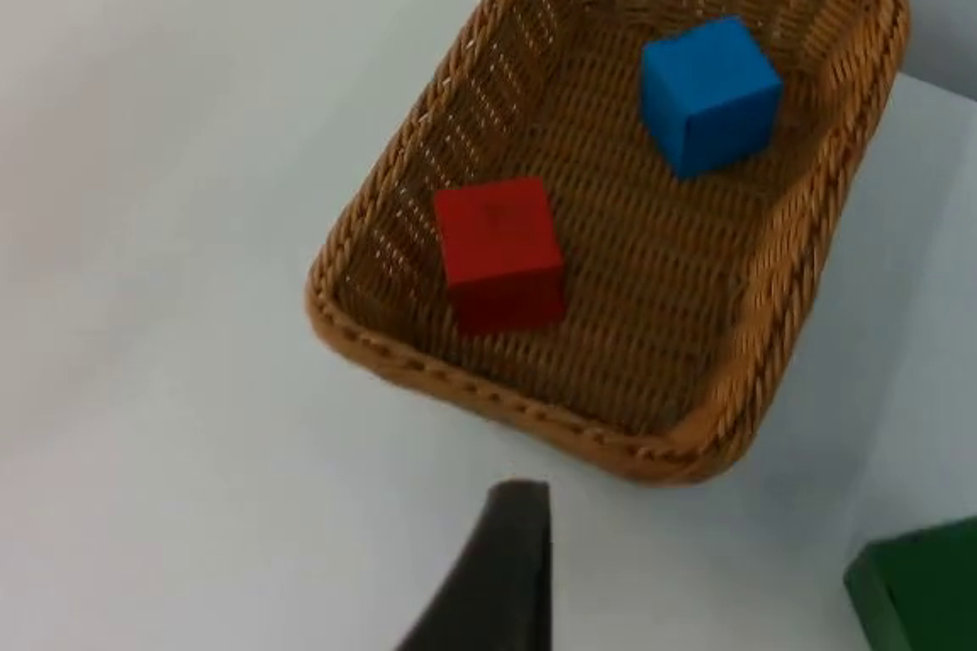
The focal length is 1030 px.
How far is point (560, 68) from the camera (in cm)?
55.4
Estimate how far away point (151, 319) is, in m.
0.500
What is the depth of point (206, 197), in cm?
53.5
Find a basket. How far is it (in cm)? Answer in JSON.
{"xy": [409, 200], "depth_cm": 47.0}
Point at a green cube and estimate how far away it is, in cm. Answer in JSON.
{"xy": [942, 590], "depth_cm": 37.3}
